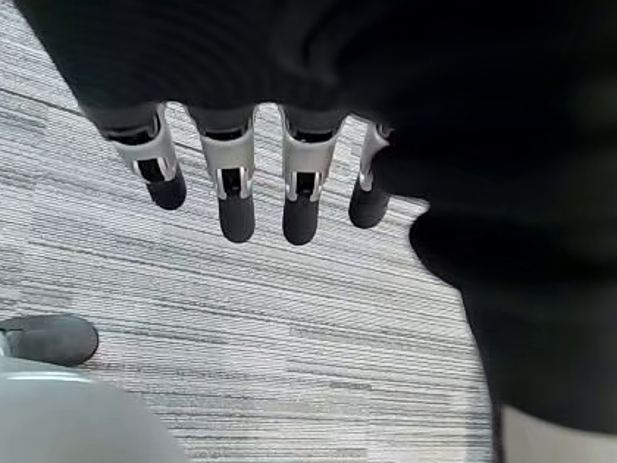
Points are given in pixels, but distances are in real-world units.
How far apart, point to point, are the point at (240, 97) and the point at (598, 434)?
Answer:
Approx. 74 millimetres.
distance the point at (315, 456) and the point at (131, 16)
Answer:
Approx. 627 millimetres.
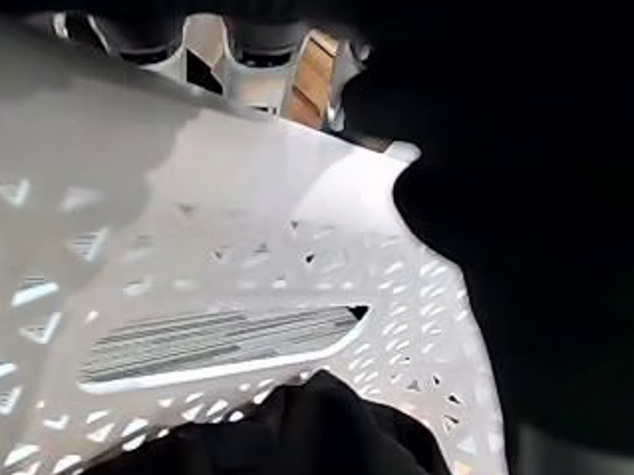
How far apart, point to point, are the point at (217, 0) and the point at (30, 247)?
Answer:
Approx. 45 millimetres.
distance the point at (126, 221) and the point at (167, 0)
Answer:
Approx. 41 millimetres.
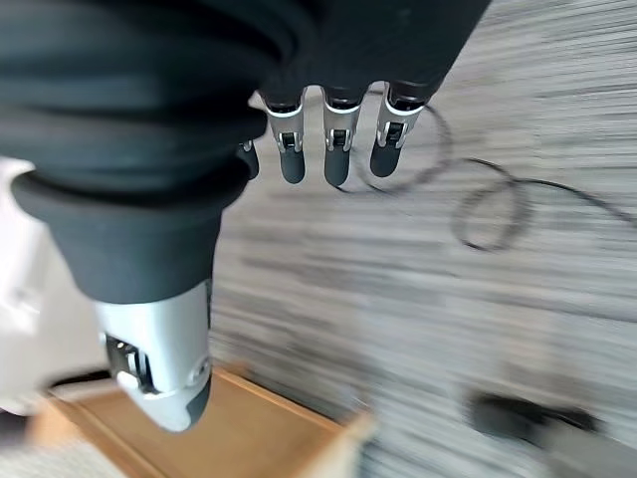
How far apart, point to point, are the point at (170, 370) and the point at (299, 219)?
Answer:
Approx. 663 millimetres.
distance the point at (337, 272) and the point at (429, 183)
Answer:
Approx. 247 millimetres.
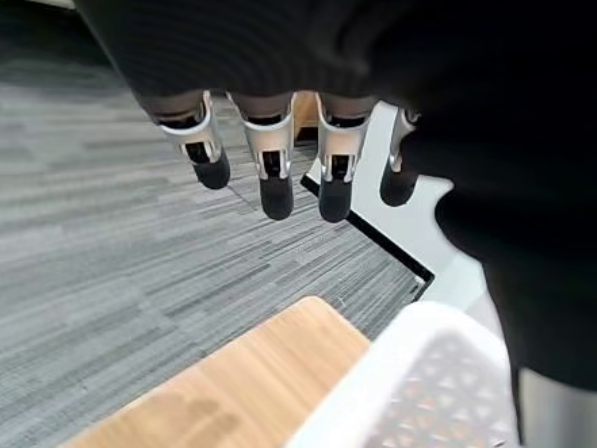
How far apart, point to point, are the point at (148, 440) and the point at (145, 339)?
Answer:
Approx. 633 millimetres.
distance the point at (134, 177) and the point at (394, 339)
Answer:
Approx. 1115 millimetres.
